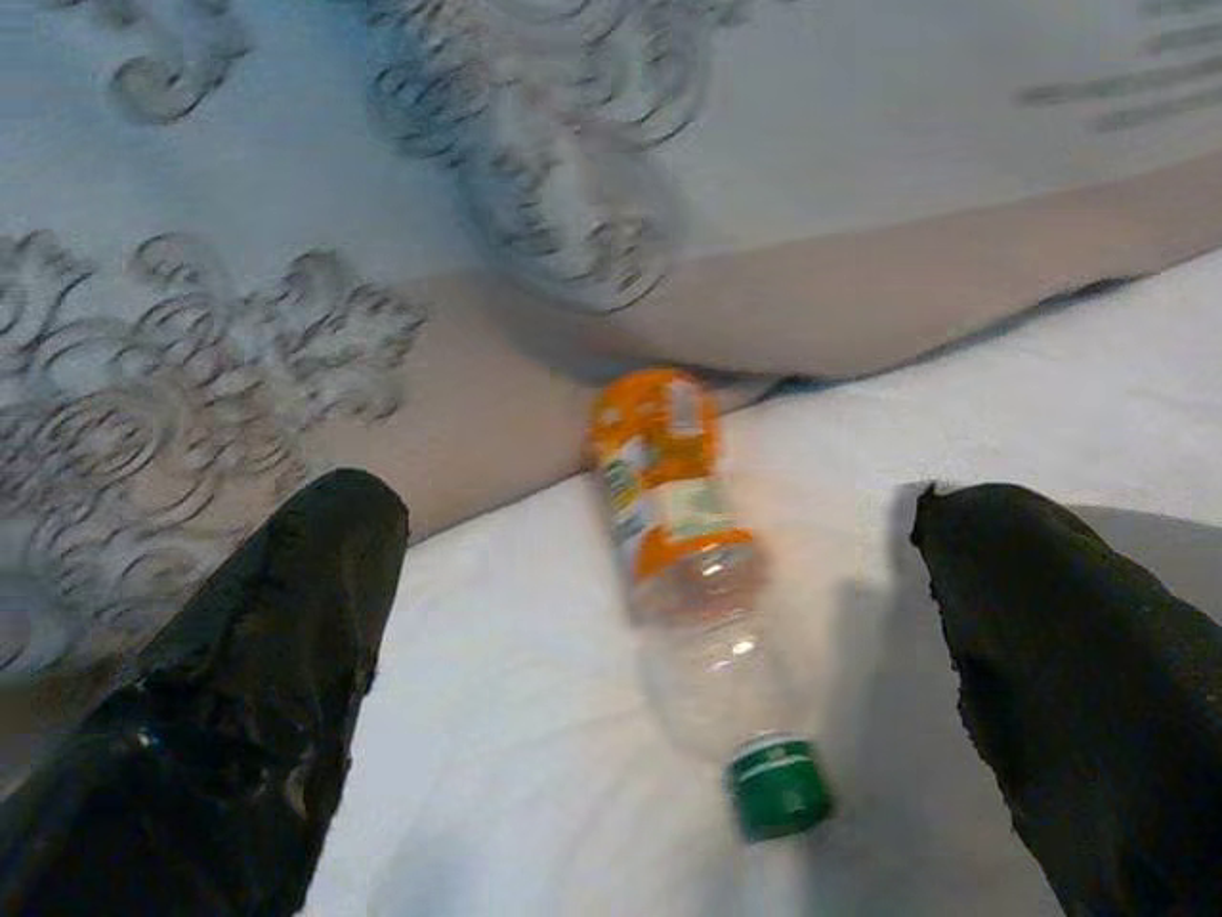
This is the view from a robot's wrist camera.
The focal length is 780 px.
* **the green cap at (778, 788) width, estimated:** 3 centimetres
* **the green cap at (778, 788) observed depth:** 24 centimetres
